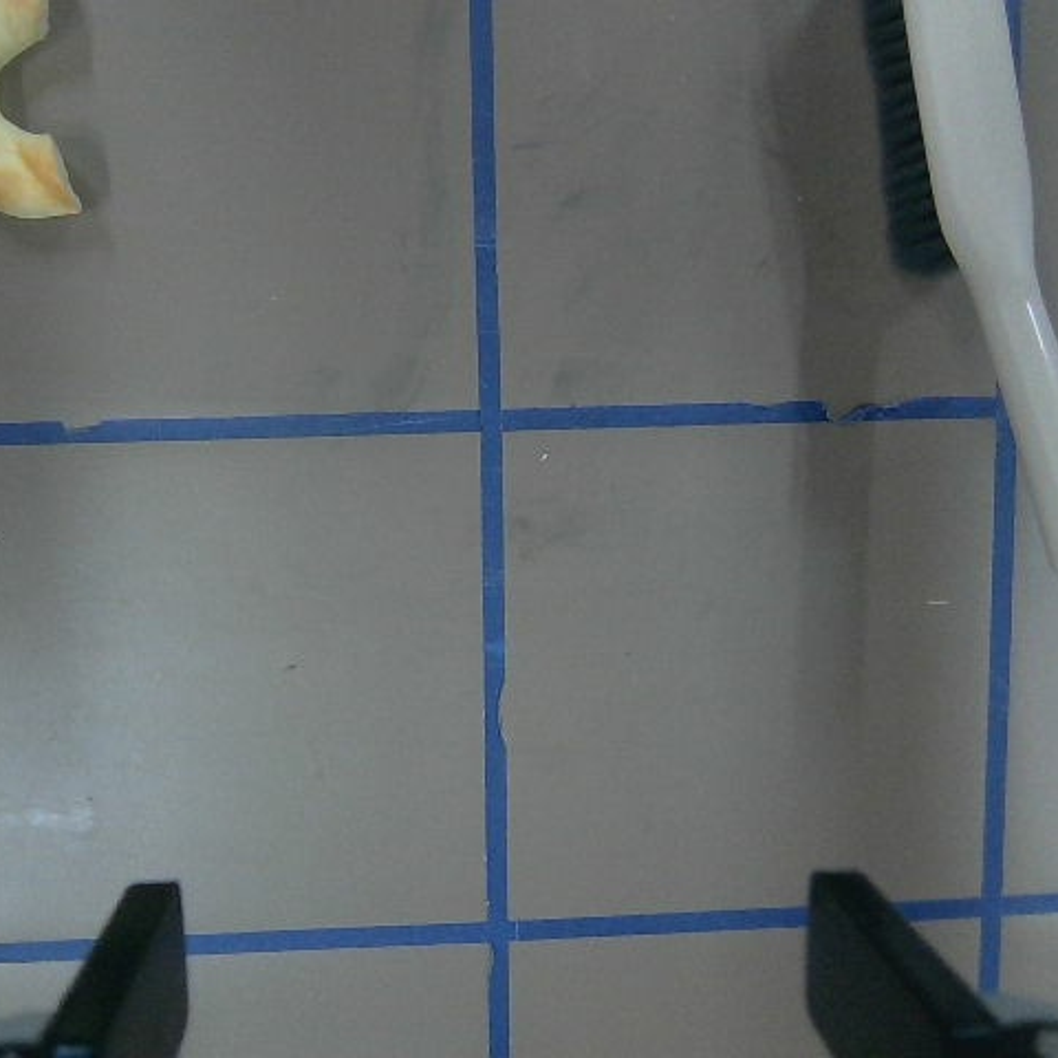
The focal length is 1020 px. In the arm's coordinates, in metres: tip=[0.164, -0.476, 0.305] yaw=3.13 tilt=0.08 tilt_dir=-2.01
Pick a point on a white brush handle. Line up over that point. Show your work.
White brush handle: at (962, 49)
Spot straight below the gripper: (423, 640)
Gap right in the image ≈ 0.219 m
Gap up in the image ≈ 0.242 m
Image right, in the arm's axes = (cos(yaw), sin(yaw)) = (cos(3.13), sin(3.13)) = (-1.000, 0.012)
Image up, in the arm's axes = (-sin(yaw), cos(yaw)) = (-0.012, -1.000)
Move = gap right × image right + gap up × image up = 0.219 × (-1.000, 0.012) + 0.242 × (-0.012, -1.000) = (-0.222, -0.239) m
Target = tip + move = (0.164, -0.476) + (-0.222, -0.239) = (-0.058, -0.715) m
Distance to move = √((-0.222)² + (-0.239)²) = 0.326 m
Already lined up (within 0.02 m)? 0.326 ≥ 0.02, so no
